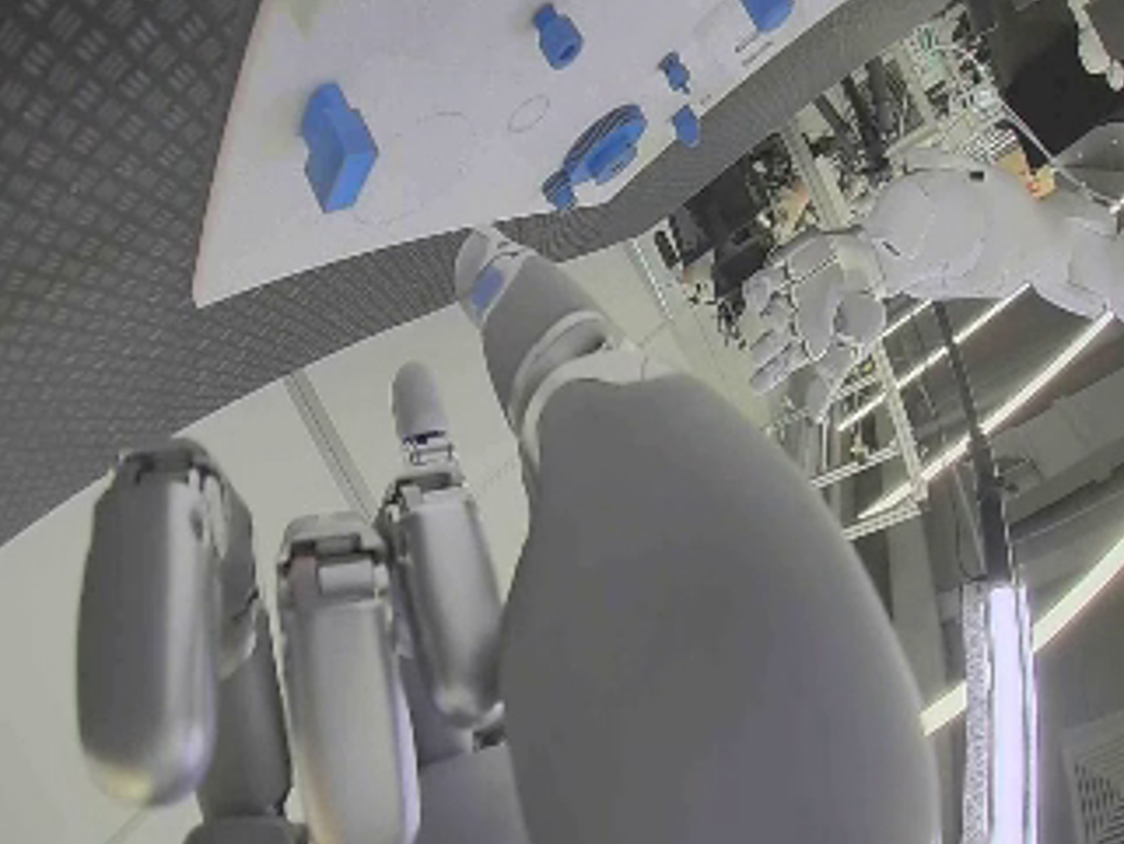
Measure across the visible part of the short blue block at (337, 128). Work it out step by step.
Physical size ≈ 3.1 cm
Edges: (334, 84), (345, 206)
Apparent size = √((345 - 334)² + (206 - 84)²) = 122 px
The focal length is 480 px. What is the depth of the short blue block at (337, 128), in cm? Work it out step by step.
Distance = focal length · physical size / apparent size = 480 · 3.1 / 122 = 12.2 cm
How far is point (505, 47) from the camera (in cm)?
15.0
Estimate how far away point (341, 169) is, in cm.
11.7
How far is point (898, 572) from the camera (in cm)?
249.9
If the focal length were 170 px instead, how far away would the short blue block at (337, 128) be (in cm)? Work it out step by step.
Distance = focal length · physical size / apparent size = 170 · 3.1 / 122 = 4.3 cm
